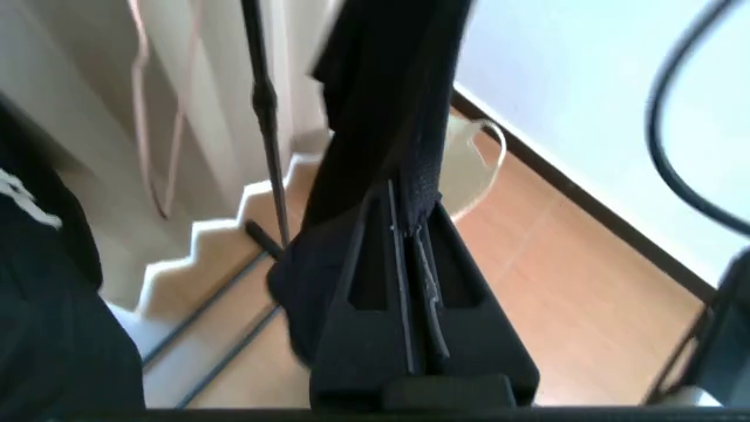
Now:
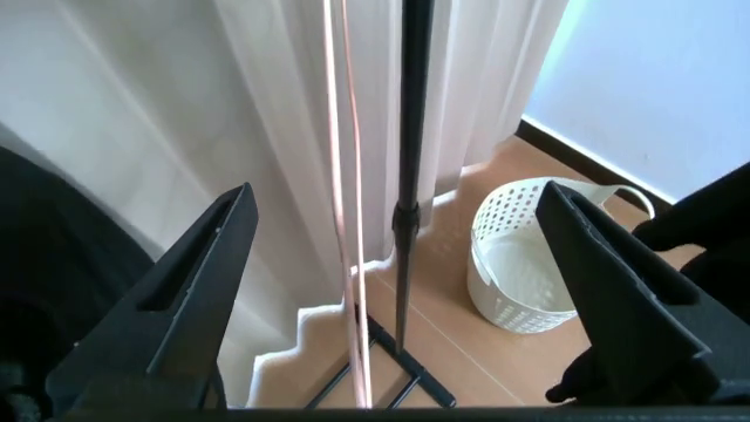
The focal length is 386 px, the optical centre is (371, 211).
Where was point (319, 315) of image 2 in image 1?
[214, 231]
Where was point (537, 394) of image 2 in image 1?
hidden
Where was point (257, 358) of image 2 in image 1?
[149, 266]
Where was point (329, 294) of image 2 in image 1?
[223, 207]
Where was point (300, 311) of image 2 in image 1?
[195, 224]
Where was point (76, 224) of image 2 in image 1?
out of view
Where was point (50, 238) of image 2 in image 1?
out of view
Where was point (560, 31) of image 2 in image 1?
out of view
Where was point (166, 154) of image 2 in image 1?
[21, 18]
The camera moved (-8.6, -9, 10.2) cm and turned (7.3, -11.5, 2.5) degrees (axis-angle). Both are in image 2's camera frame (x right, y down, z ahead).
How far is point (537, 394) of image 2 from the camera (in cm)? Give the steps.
Same point in image 1: hidden, so can't triangulate
Depth by eye ~ 108.0 cm
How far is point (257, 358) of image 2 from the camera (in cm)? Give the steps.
Same point in image 1: (149, 266)
Lens distortion: small
With the camera's turn undone = (149, 266) rotated by (-7.3, 11.5, -2.5) degrees = (242, 318)
Disparity in y = 318 - 358 = -40 px
Pixels from centre = 318 - 211 = 107 px
Depth = (focal length * move down - pixels from centre * move ahead) / disparity = (386 * (-9) - 107 * 10.2) / (-40) = (-3474 - 1091.4) / (-40) = -4565.4 / (-40) = 114.1 cm
